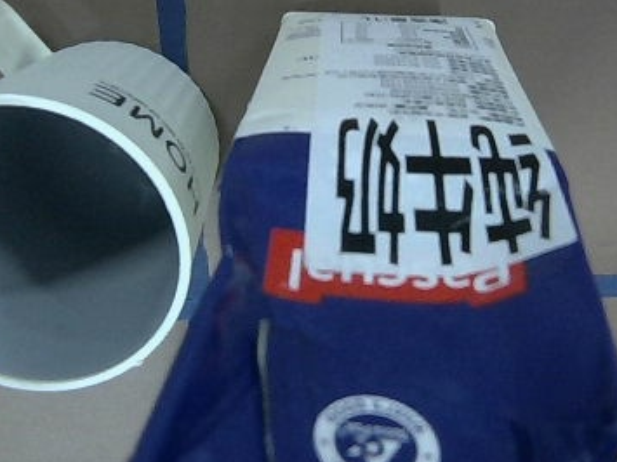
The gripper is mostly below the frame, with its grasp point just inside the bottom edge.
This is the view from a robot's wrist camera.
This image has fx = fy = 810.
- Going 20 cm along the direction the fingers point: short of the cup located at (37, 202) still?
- No.
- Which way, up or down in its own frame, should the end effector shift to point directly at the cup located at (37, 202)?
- Up.
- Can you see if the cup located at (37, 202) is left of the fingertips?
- Yes.
